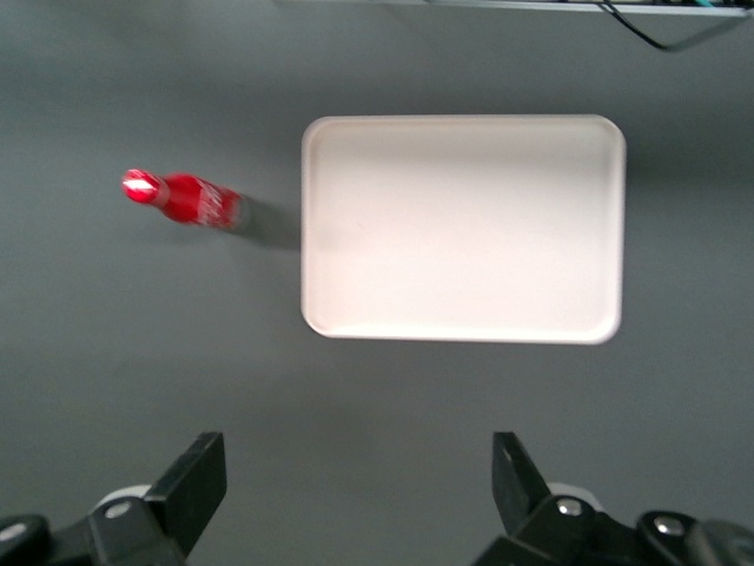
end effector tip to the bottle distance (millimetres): 375
